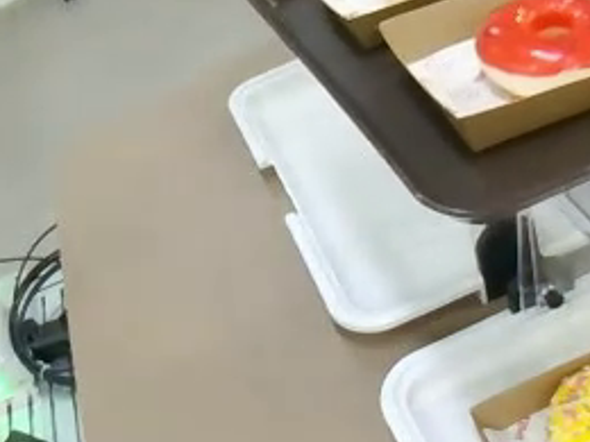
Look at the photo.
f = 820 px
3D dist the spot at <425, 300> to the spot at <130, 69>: 263.3 centimetres
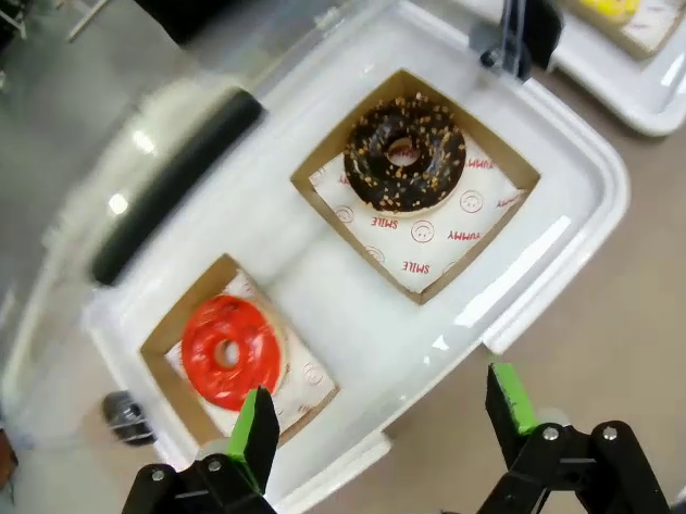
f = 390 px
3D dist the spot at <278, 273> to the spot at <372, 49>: 22.3 centimetres
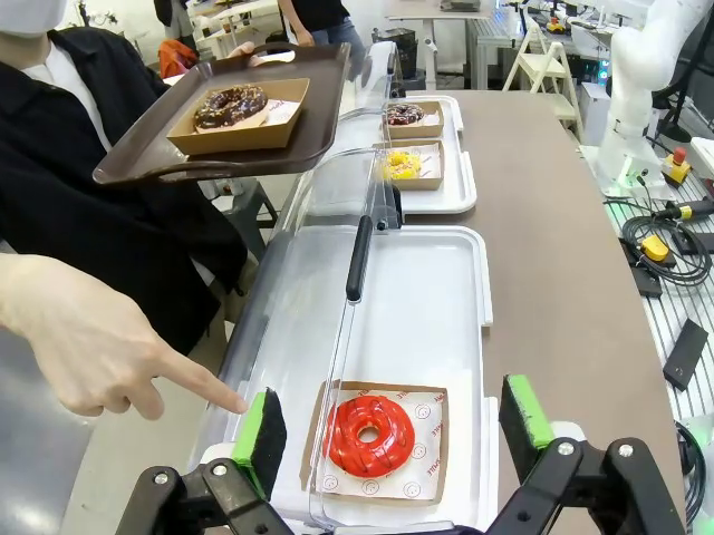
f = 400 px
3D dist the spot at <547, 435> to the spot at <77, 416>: 196.6 centimetres
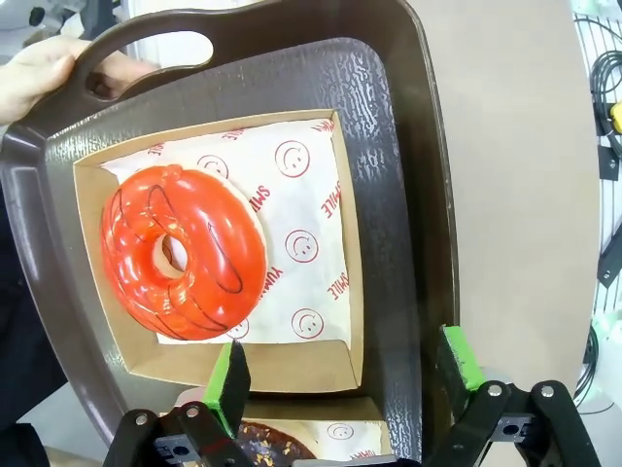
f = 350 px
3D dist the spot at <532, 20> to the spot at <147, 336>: 50.9 centimetres
